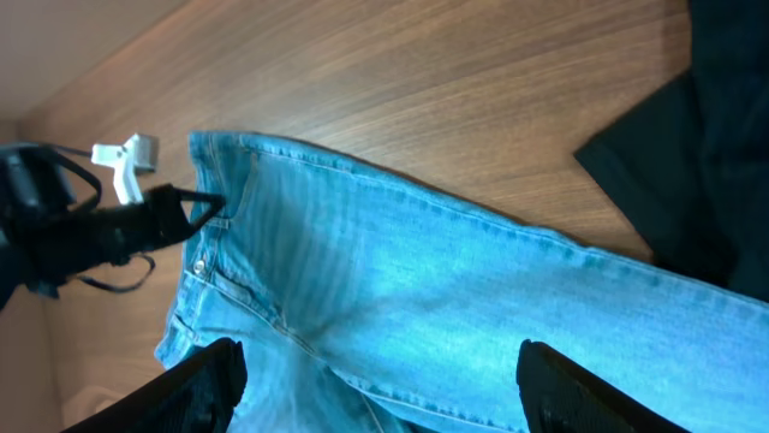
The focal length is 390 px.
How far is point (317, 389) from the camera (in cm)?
45.2
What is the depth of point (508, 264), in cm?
35.2
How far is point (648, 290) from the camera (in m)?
0.30
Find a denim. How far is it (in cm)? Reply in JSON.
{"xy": [380, 288], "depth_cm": 41.3}
